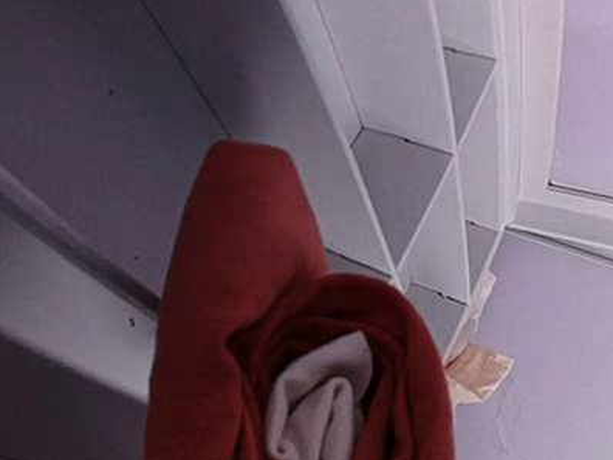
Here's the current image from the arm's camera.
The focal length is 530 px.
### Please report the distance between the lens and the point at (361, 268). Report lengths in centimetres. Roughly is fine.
about 19 centimetres

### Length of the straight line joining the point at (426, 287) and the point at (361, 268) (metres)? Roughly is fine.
about 0.17 metres

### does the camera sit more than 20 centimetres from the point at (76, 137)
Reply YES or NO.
NO

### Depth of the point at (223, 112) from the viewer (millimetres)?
about 145 millimetres

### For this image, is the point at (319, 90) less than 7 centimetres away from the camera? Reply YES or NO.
NO

